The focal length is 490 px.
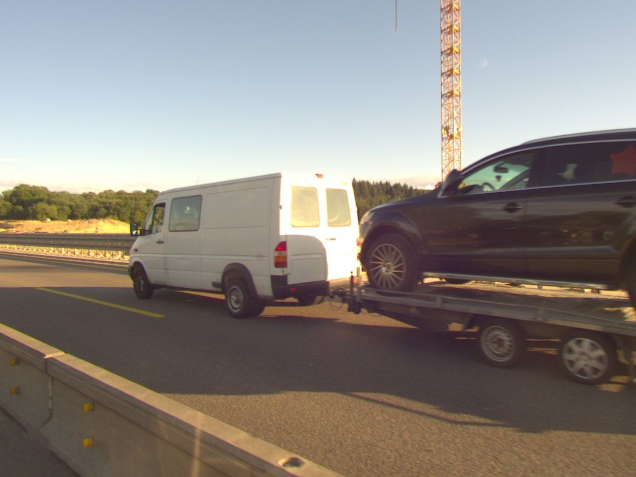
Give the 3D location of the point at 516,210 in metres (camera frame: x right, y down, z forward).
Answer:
(2.01, -0.28, 4.80)

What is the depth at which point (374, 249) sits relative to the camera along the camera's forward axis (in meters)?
6.69

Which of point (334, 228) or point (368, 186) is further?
point (368, 186)

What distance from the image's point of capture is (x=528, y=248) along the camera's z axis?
4.97 meters

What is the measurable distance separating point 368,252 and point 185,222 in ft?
13.0

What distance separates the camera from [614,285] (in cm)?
415

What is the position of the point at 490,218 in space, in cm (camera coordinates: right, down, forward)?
(177, -20, 487)

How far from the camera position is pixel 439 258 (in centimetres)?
581

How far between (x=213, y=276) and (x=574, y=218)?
5.89m

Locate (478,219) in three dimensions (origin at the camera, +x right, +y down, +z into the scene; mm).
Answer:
(1708, -199, 5046)

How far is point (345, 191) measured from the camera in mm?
6407

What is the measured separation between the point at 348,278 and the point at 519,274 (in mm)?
2264

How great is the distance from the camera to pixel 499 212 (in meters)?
4.89

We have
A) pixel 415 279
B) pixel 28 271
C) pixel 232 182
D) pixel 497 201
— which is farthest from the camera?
pixel 28 271

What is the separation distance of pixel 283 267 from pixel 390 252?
1556 mm

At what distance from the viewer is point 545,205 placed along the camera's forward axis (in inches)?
178

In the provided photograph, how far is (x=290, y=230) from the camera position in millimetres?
7048

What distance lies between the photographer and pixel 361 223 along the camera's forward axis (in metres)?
6.49

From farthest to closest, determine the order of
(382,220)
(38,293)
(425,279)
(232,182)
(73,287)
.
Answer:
(73,287), (38,293), (232,182), (382,220), (425,279)

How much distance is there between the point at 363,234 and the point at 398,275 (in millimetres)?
971

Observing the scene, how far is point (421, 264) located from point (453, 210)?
2.11 metres

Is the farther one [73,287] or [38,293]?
[73,287]

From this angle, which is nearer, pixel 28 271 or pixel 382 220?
pixel 382 220
